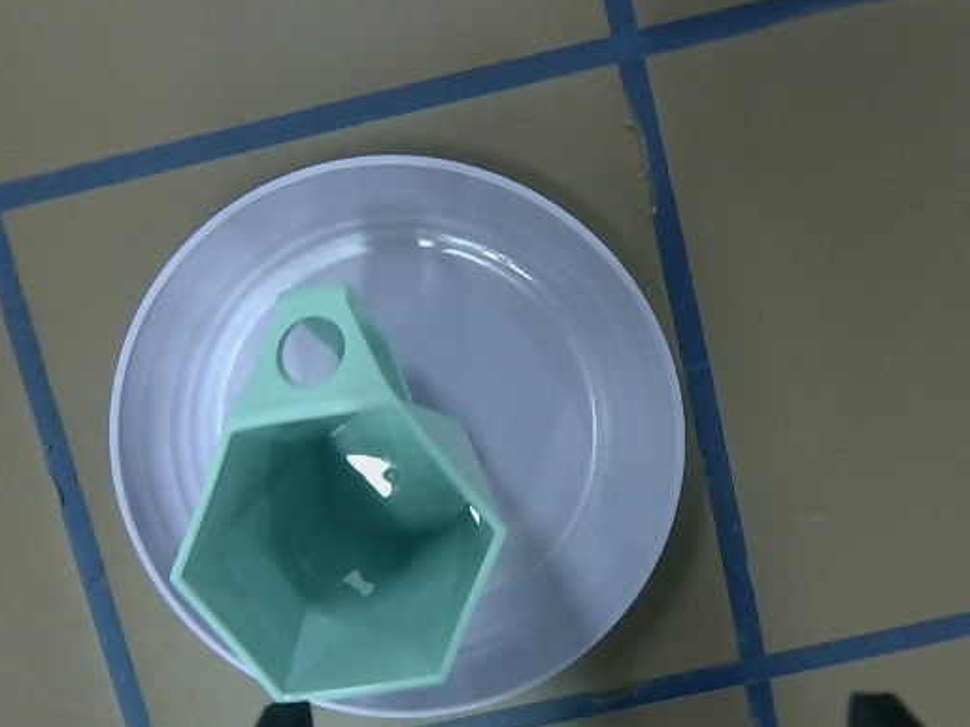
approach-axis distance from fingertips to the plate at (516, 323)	16.8 centimetres
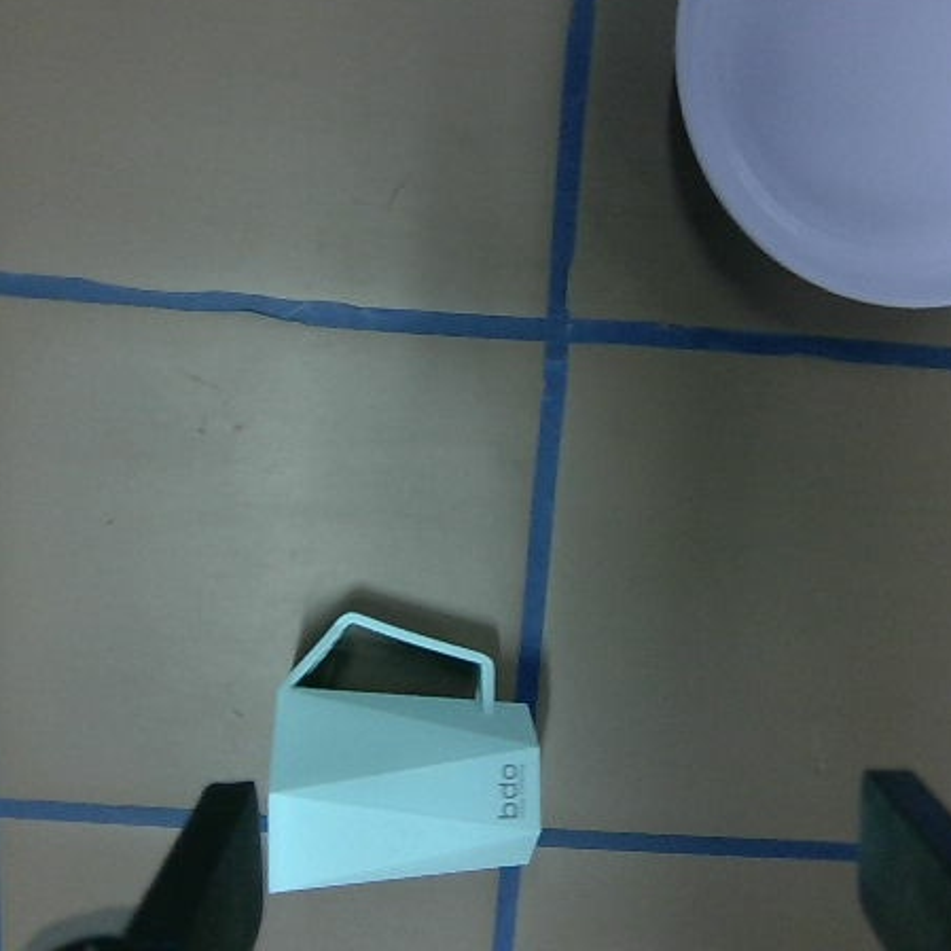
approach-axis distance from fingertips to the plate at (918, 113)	25.8 centimetres
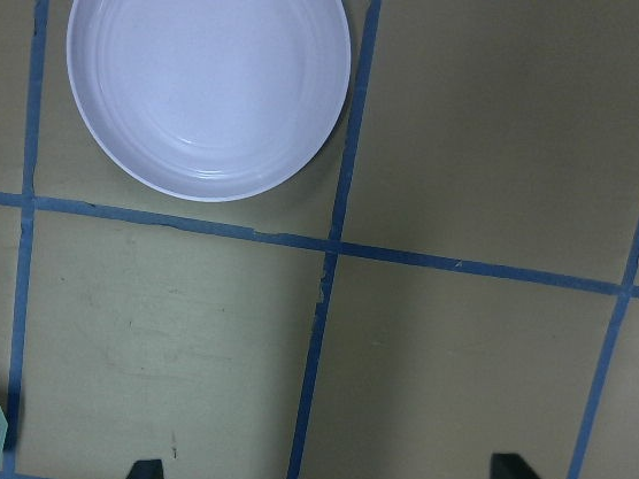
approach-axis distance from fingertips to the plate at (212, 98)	26.0 centimetres
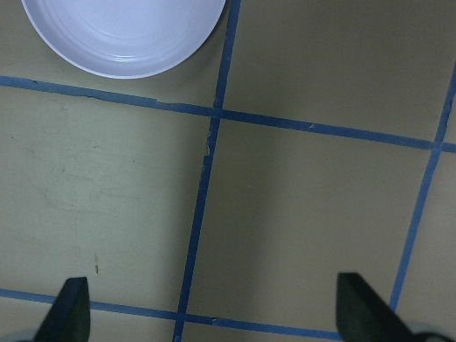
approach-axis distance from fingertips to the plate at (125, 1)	26.3 centimetres
